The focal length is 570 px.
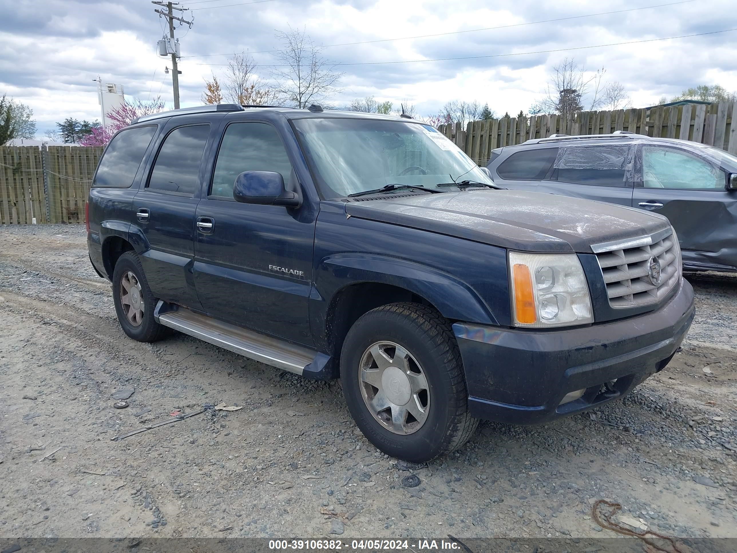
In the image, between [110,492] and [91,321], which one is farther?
[91,321]

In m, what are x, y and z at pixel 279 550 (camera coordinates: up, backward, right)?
(-1.19, -2.47, -0.39)

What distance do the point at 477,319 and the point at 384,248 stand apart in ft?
2.08

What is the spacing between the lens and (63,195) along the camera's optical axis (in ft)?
51.0

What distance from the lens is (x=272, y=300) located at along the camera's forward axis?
142 inches

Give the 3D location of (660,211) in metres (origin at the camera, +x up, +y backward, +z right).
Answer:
(0.75, -6.55, 3.37)

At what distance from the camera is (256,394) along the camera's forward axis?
409cm

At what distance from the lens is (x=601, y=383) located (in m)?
2.69

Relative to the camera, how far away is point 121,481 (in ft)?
9.78

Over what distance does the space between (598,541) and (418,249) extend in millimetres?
1526

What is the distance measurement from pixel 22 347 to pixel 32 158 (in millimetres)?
12237

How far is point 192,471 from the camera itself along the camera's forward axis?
3068 millimetres

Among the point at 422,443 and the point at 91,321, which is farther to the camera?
the point at 91,321

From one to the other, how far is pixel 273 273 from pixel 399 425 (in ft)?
4.05

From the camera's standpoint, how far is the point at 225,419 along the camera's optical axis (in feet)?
12.1

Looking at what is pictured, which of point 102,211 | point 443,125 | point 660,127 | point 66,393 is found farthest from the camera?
point 443,125

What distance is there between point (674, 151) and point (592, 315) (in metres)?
5.11

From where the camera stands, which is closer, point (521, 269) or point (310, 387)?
point (521, 269)

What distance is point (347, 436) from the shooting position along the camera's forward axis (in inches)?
135

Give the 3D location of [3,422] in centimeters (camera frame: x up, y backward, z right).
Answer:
(-94, -367, -235)

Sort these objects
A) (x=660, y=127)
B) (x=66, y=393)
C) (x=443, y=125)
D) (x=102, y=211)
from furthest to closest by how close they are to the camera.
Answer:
(x=443, y=125)
(x=660, y=127)
(x=102, y=211)
(x=66, y=393)

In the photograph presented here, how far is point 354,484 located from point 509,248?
1441 mm

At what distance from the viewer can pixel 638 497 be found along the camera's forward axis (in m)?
2.75
